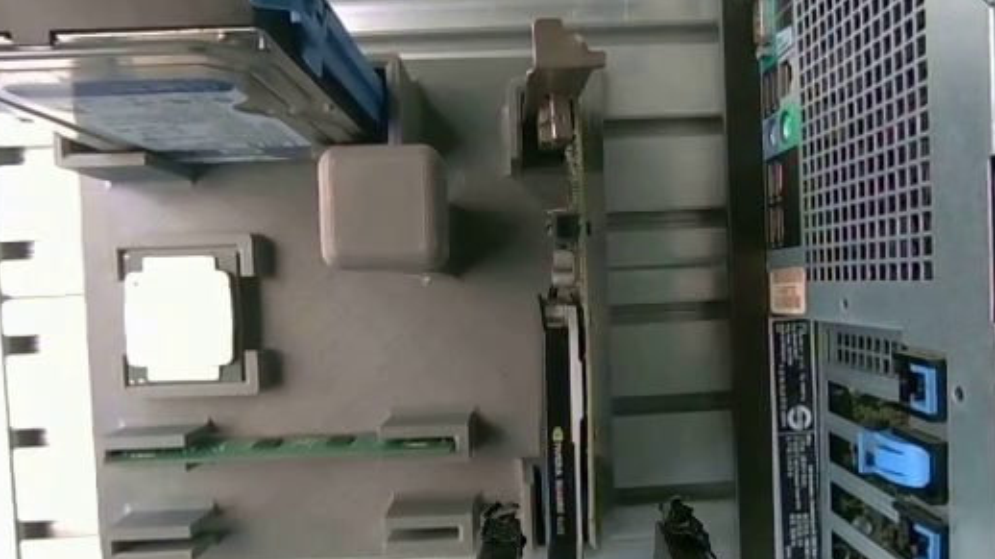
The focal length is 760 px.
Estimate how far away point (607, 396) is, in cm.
32.8
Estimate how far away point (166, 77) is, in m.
0.192
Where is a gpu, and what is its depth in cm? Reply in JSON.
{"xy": [569, 419], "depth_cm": 24.6}
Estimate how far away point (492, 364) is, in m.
0.321
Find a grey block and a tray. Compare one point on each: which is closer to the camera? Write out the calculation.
Grey block: at (381, 204), depth ~ 17.8 cm
Tray: at (463, 344), depth ~ 32.0 cm
Compare the depths: 17.8 < 32.0
Closer to the camera: grey block
